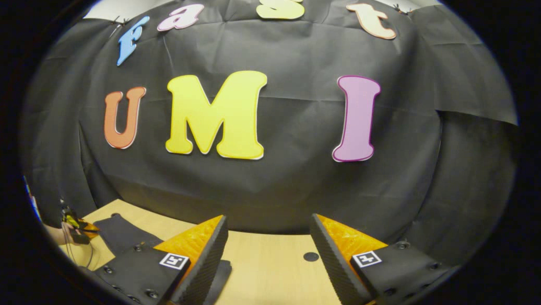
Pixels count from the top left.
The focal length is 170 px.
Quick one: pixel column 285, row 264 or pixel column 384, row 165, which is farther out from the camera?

pixel column 384, row 165

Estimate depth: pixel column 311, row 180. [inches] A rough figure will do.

roughly 21 inches

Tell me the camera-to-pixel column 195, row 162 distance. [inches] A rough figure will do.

roughly 21 inches

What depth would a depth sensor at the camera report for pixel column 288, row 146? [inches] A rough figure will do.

roughly 20 inches

